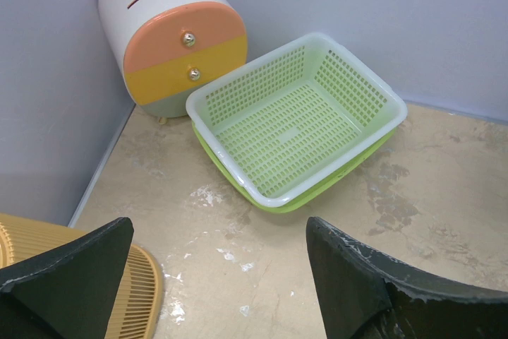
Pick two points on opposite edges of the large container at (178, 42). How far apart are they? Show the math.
Physical span ≈ 22.8 cm
Edges: (116, 58), (245, 58)
Span in the image = 245 - 116 = 129 px
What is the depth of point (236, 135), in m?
0.643
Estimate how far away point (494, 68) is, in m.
0.599
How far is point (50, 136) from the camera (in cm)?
50.3
